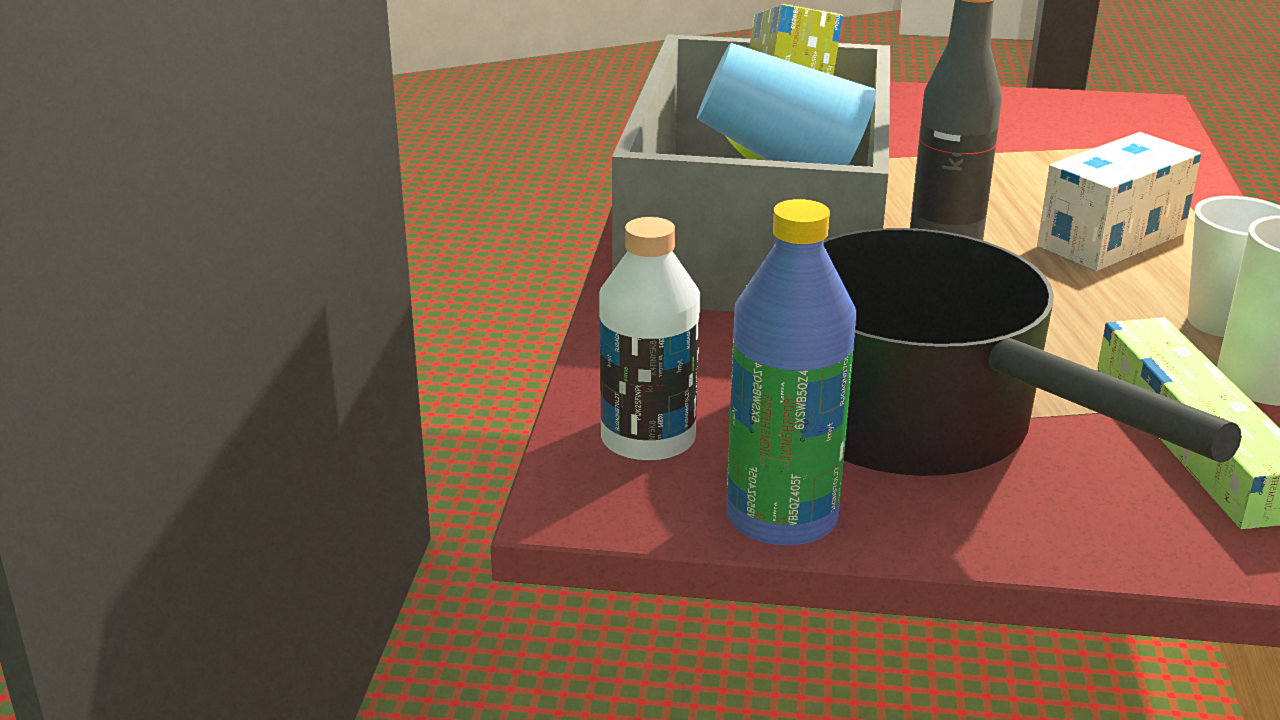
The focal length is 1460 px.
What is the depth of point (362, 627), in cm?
168.9
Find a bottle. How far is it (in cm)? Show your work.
Pixel: (649, 347)
Endpoints: (649, 217), (649, 459)
Apparent span = 459 - 217 = 242 px
True span ≈ 15.6 cm
Distance = focal length × true span / apparent span = 1460 × 15.6 / 242 = 94.1 cm
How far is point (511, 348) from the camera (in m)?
2.446
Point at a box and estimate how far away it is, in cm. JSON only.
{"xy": [1208, 390], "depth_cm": 93.9}
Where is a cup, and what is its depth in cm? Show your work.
Pixel: (786, 108)
Endpoints: (708, 88), (861, 137)
Apparent span = √((861 - 708)² + (137 - 88)²) = 161 px
True span ≈ 11.9 cm
Distance = focal length × true span / apparent span = 1460 × 11.9 / 161 = 107.9 cm
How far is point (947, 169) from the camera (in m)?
1.135
